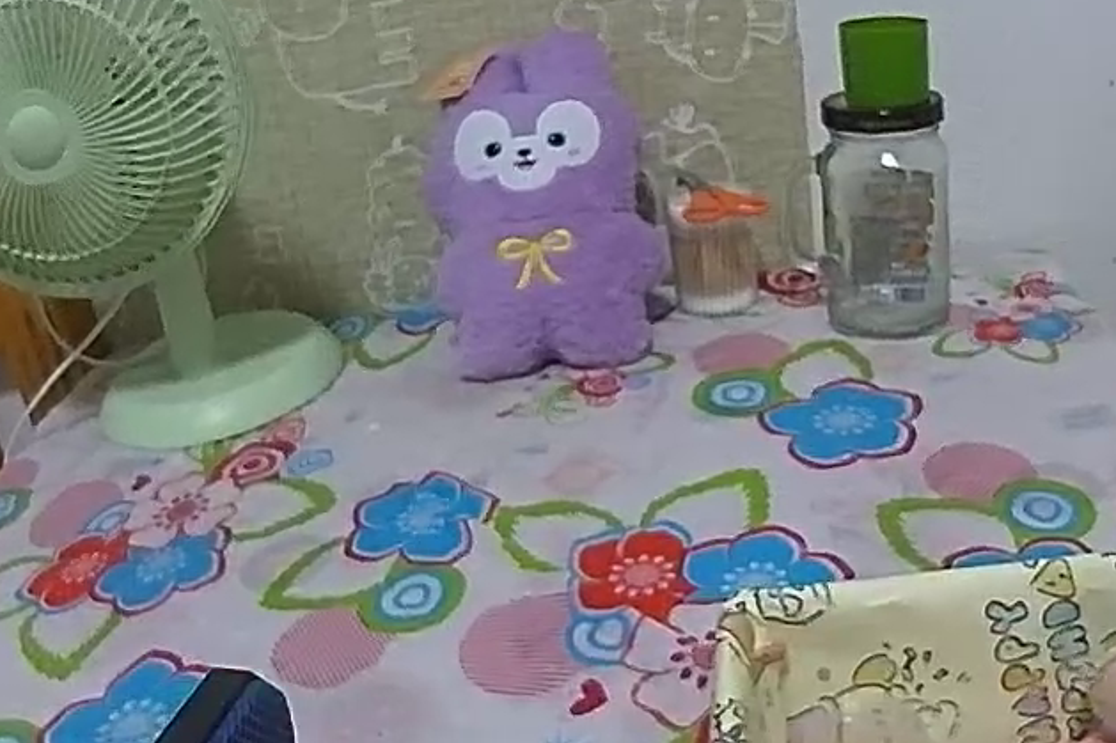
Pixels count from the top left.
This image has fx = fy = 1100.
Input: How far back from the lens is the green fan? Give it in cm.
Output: 48.6cm
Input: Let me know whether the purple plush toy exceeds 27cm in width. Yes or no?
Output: no
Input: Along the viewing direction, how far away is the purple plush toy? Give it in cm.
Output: 63.7cm
